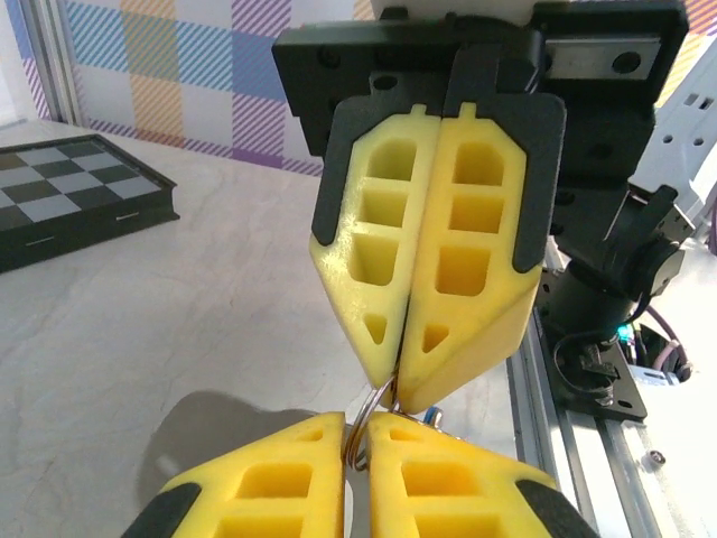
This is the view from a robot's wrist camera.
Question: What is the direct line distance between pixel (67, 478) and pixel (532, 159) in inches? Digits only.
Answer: 11.4

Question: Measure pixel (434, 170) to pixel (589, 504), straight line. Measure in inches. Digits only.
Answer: 11.1

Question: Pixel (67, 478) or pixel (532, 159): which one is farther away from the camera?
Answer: pixel (67, 478)

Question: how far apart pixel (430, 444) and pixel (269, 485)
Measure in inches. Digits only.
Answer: 1.1

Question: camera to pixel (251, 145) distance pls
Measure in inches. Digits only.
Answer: 28.6

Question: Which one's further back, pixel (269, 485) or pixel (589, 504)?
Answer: pixel (589, 504)

